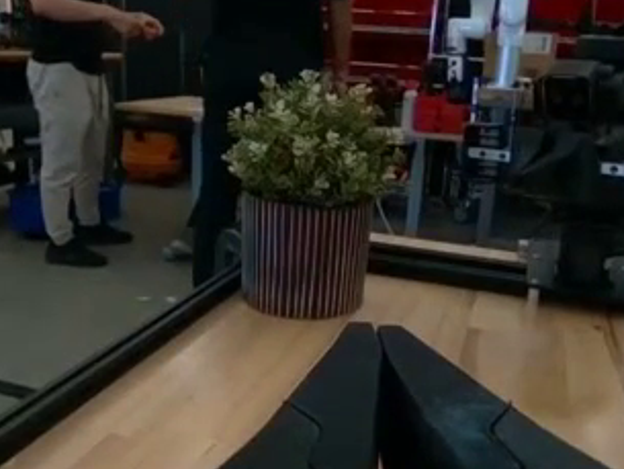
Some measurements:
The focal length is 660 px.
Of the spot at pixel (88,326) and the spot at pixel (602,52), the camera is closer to the spot at pixel (602,52).
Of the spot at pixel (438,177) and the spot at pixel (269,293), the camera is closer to the spot at pixel (269,293).
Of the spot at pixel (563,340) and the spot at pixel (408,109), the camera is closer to the spot at pixel (563,340).
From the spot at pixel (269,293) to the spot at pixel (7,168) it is 3.79 metres.
